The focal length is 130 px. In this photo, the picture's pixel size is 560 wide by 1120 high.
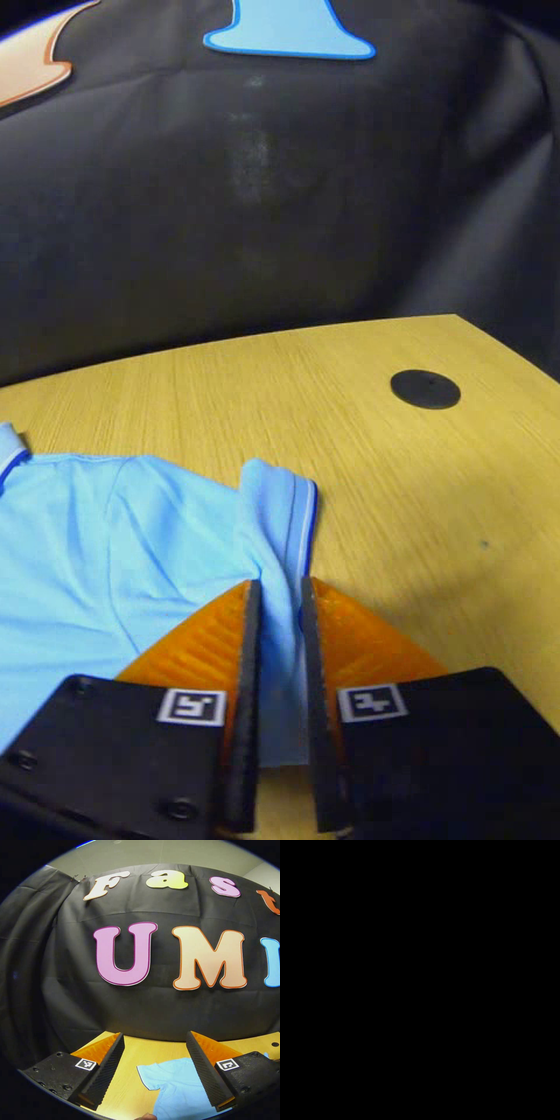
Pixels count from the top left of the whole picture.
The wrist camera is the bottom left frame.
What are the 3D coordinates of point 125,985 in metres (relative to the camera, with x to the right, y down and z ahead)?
(-0.063, 0.029, 0.531)

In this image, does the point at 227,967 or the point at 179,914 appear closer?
the point at 227,967

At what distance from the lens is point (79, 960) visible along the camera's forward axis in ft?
1.93

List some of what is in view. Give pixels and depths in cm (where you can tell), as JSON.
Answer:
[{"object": "black cloth wall", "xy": [25, 976]}, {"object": "table", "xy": [141, 1051], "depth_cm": 45.3}]

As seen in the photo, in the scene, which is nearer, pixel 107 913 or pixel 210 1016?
pixel 210 1016

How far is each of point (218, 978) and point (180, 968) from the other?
0.544 feet

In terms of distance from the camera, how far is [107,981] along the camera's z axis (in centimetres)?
55.0

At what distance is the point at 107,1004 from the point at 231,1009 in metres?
0.57

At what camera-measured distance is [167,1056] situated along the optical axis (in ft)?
1.34

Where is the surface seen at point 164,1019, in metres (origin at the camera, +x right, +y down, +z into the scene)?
(0.103, 0.195, 0.512)

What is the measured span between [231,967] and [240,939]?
0.16 metres

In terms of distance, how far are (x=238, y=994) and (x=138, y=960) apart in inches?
18.24

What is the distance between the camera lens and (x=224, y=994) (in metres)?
0.43

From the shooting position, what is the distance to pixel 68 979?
615 mm

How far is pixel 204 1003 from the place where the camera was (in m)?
0.46

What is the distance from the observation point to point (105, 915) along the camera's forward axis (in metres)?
0.56

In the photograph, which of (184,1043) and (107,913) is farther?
(107,913)

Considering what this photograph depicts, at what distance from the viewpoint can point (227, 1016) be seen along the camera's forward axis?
1.416 feet
